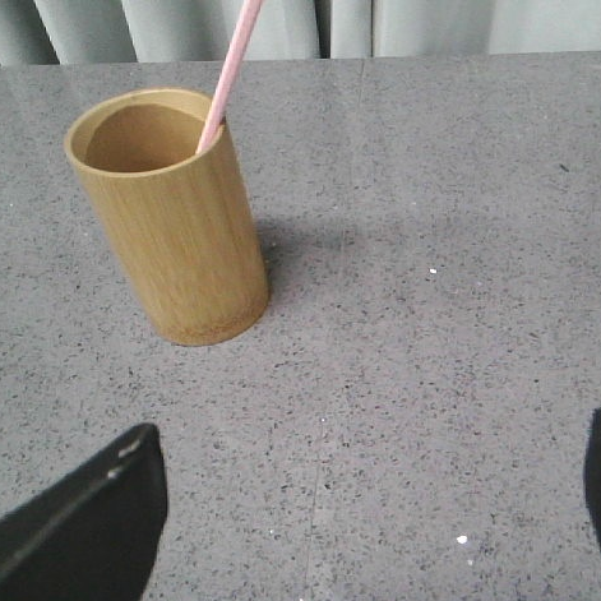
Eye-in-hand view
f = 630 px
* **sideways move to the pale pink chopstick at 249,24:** Left 5.8 cm
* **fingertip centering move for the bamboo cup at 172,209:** Left 10.1 cm / up 0.1 cm
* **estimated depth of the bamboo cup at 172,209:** 30.5 cm
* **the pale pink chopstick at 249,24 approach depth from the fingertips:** 20.5 cm
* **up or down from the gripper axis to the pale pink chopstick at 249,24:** Up
